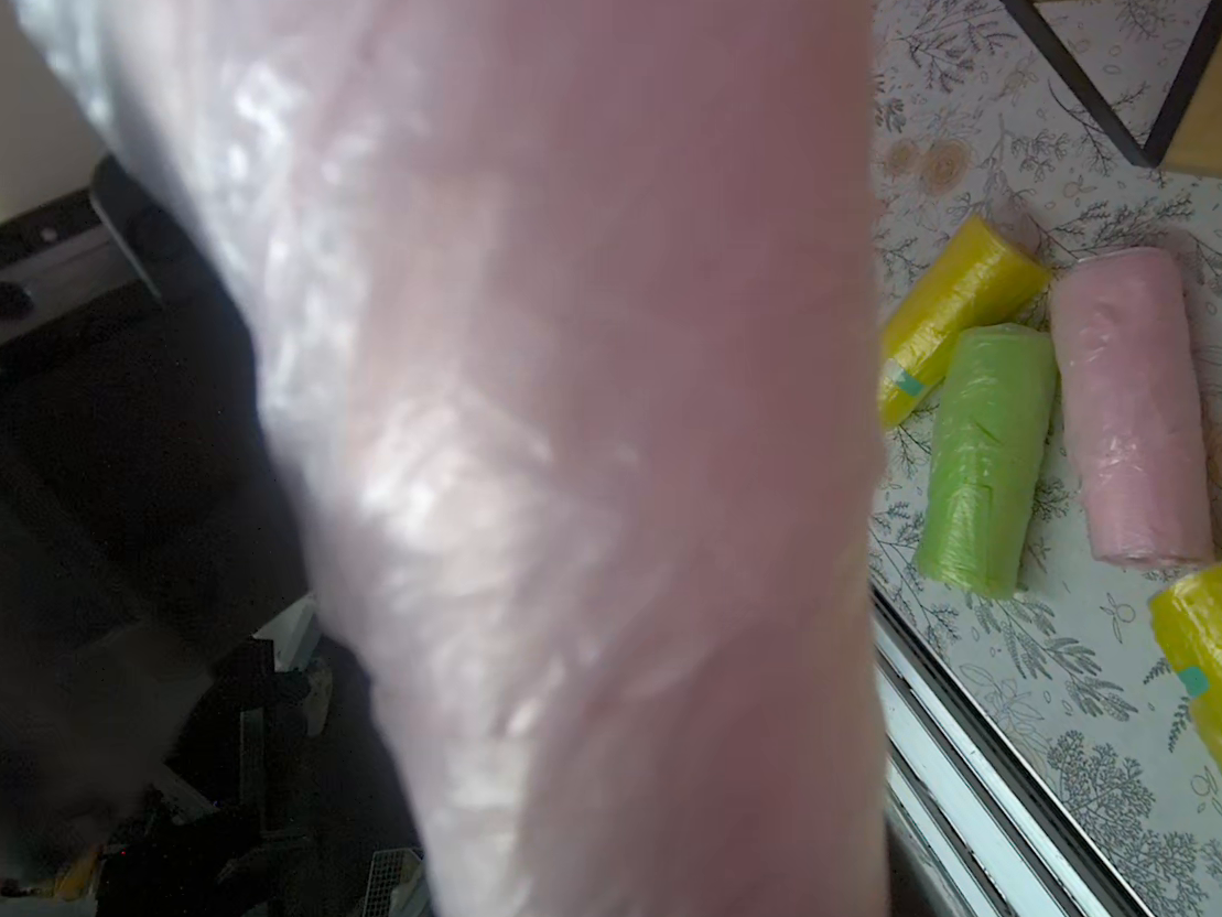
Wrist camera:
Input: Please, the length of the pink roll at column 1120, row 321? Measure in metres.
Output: 0.143 meters
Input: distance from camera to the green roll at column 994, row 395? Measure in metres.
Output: 0.402 meters
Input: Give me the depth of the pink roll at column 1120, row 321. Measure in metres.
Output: 0.363 meters
